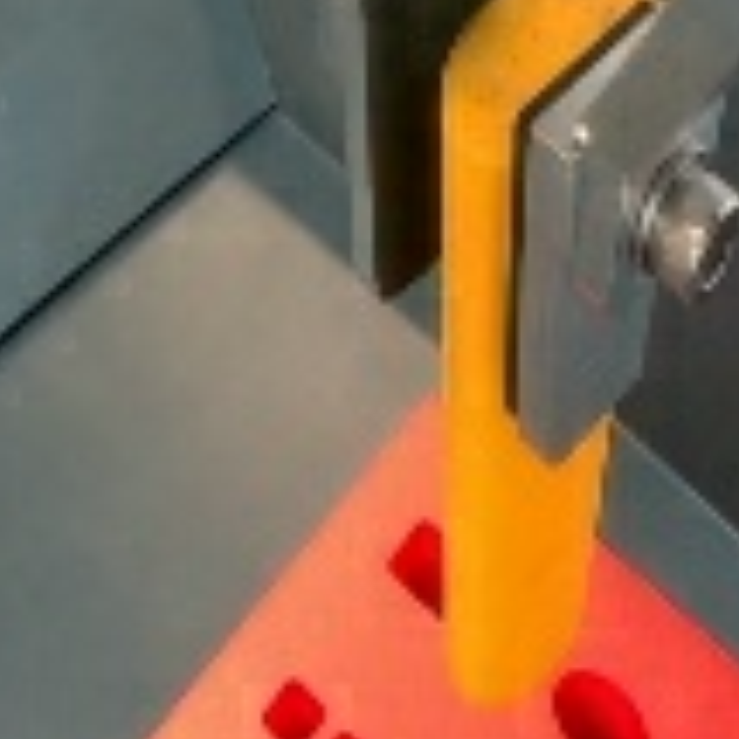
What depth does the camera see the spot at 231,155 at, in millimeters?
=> around 599 millimeters
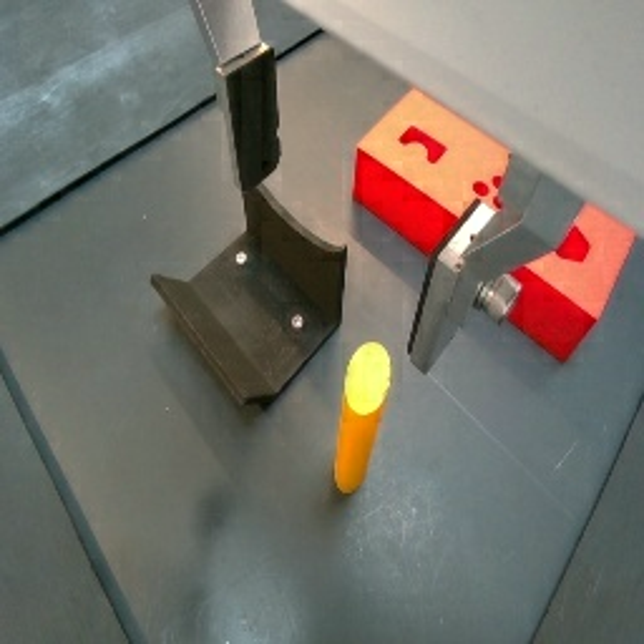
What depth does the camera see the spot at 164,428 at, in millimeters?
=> around 301 millimeters
